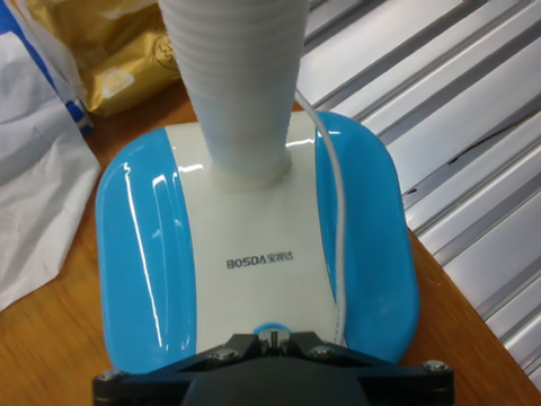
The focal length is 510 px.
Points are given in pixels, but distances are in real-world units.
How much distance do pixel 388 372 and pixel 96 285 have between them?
21.6 centimetres

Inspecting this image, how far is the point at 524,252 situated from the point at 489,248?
0.02 metres

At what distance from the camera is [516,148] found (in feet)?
1.05

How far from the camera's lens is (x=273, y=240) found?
0.875 ft

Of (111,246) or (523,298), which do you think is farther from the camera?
(523,298)

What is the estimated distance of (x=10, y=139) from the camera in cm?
27.4

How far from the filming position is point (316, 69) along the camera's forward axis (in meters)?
0.32

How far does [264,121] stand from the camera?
184 mm

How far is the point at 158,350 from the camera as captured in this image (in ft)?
0.85

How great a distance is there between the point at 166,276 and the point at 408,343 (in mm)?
134

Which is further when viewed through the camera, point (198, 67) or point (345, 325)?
point (345, 325)

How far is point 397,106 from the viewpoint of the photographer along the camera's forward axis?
0.32m

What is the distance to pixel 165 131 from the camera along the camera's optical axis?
288 millimetres

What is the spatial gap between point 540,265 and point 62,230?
28.4 cm

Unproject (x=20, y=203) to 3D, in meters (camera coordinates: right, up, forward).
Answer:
(-0.138, 0.000, 0.288)

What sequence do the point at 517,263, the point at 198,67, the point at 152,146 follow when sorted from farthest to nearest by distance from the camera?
the point at 517,263 > the point at 152,146 > the point at 198,67

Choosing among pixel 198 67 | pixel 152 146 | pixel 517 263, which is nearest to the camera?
pixel 198 67

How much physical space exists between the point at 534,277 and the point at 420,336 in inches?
3.16

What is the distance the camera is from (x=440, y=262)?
0.31m

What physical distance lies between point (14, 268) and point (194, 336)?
11.3 centimetres

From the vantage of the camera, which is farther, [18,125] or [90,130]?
[90,130]

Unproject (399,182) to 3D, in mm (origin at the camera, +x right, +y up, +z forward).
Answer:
(80, 13, 313)

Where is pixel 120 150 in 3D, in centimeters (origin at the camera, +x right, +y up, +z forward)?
(-8.5, 3.0, 29.1)
